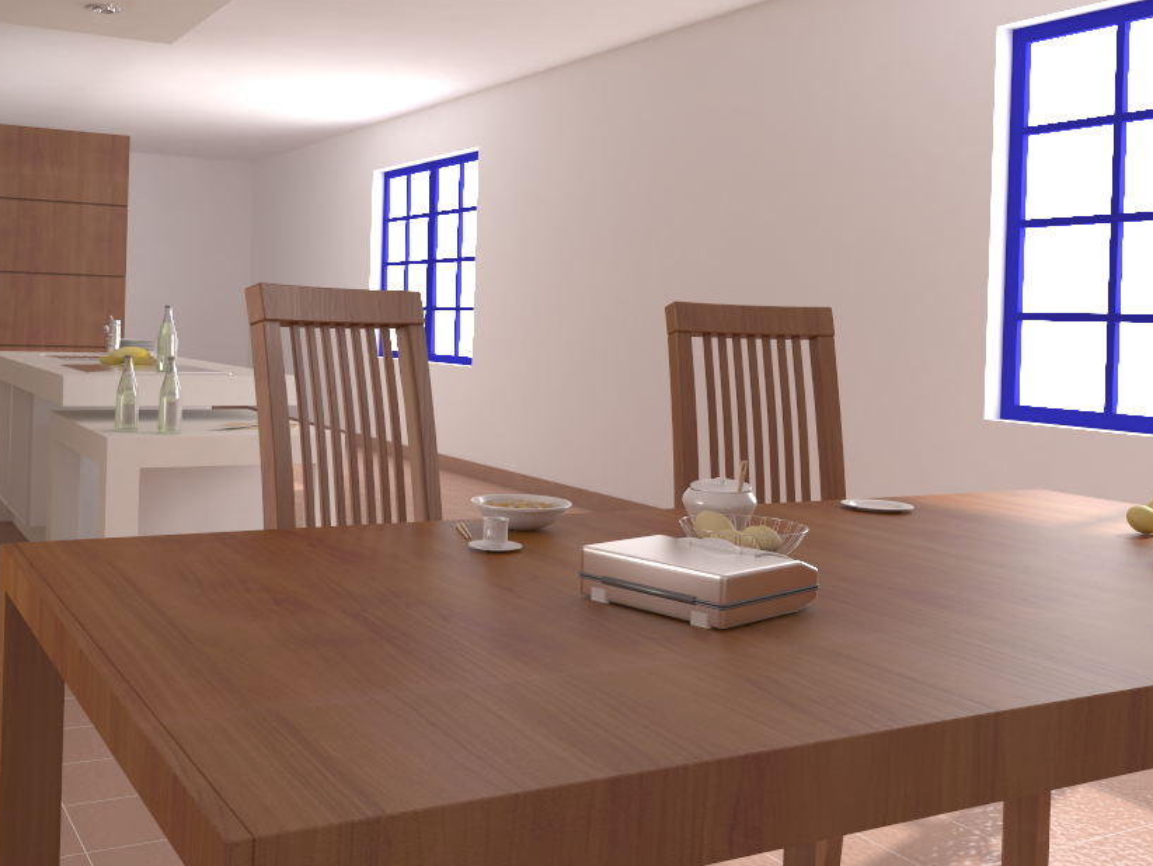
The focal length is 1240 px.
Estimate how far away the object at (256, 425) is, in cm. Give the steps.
Endpoints: (222, 427), (299, 424)
Physical size ≈ 25.4 cm
Apparent size = √((299 - 222)² + (427 - 424)²) = 77 px
Depth = focal length · physical size / apparent size = 1240 · 25.4 / 77 = 409.0 cm
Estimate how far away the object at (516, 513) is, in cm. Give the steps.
Endpoints: (471, 501), (570, 501)
Physical size ≈ 13.4 cm
Apparent size = 570 - 471 = 99 px
Depth = focal length · physical size / apparent size = 1240 · 13.4 / 99 = 167.8 cm
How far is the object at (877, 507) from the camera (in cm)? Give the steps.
Endpoints: (842, 504), (913, 507)
Physical size ≈ 11.3 cm
Apparent size = √((913 - 842)² + (507 - 504)²) = 71 px
Depth = focal length · physical size / apparent size = 1240 · 11.3 / 71 = 197.4 cm
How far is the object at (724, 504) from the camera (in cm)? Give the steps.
Endpoints: (683, 491), (755, 507)
Physical size ≈ 9.7 cm
Apparent size = √((755 - 683)² + (507 - 491)²) = 74 px
Depth = focal length · physical size / apparent size = 1240 · 9.7 / 74 = 162.5 cm
